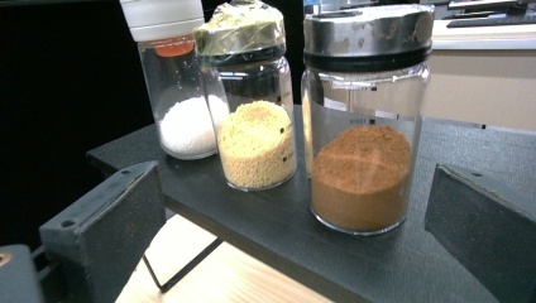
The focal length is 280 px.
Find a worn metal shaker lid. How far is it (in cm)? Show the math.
Pixel: (374, 38)
Endpoints: (304, 41), (429, 35)
Apparent size = √((429 − 304)² + (41 − 35)²) = 125 px
True size ≈ 4.9 cm
Depth = focal length × true size / apparent size = 280 × 4.9 / 125 = 11.0 cm
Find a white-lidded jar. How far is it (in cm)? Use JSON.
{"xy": [162, 20], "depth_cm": 19.0}
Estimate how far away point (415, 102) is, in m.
0.117
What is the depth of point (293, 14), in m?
1.235
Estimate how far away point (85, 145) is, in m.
0.796
